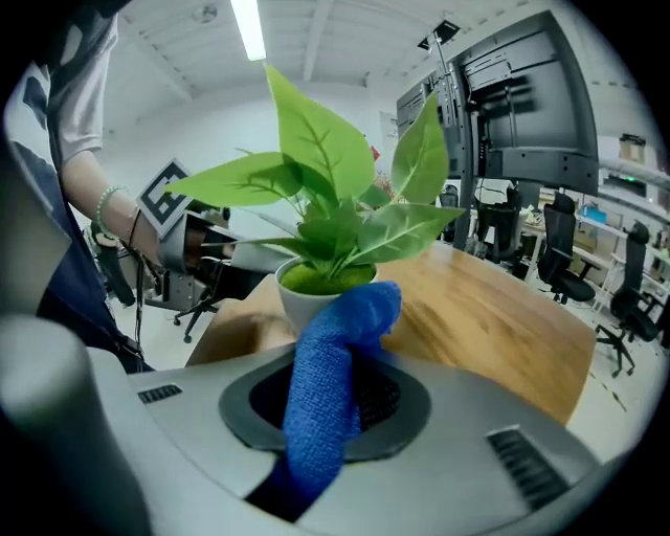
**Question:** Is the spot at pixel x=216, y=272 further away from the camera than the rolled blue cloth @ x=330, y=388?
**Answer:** Yes.

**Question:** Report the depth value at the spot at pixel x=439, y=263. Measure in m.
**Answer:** 0.335m.

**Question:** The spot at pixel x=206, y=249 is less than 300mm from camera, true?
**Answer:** Yes.

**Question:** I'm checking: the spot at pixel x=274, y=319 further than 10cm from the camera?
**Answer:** Yes.

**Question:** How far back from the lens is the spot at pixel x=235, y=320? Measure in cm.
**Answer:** 20.3cm.

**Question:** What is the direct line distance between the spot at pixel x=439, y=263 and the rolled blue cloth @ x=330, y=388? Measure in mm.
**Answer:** 379mm.

